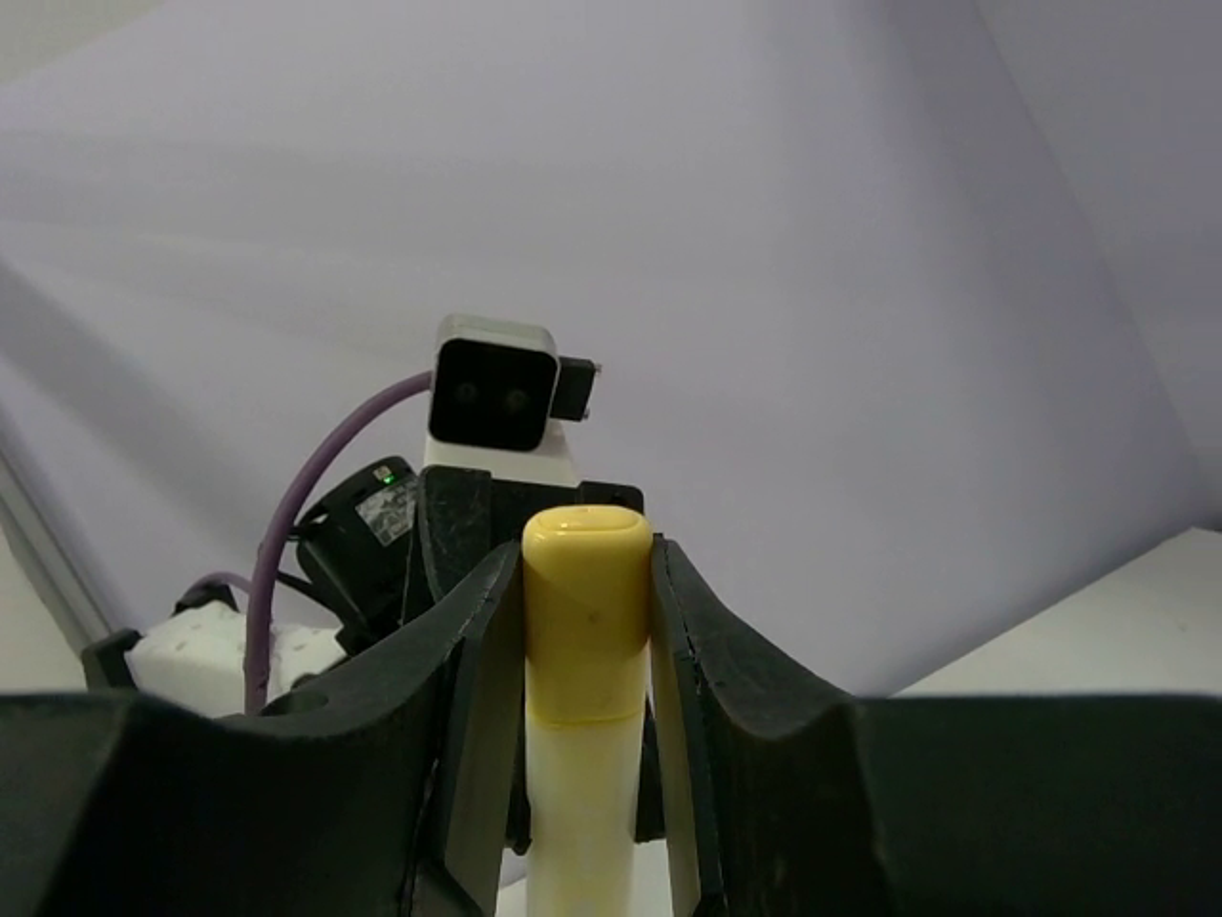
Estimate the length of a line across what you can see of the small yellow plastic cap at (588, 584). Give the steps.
Real size ≈ 4.3 cm
Edges: (588, 507), (588, 721)
Size in pixels = 721 - 507 = 214 px
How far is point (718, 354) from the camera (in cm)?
74.0
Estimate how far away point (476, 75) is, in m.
0.708
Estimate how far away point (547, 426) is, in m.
0.286
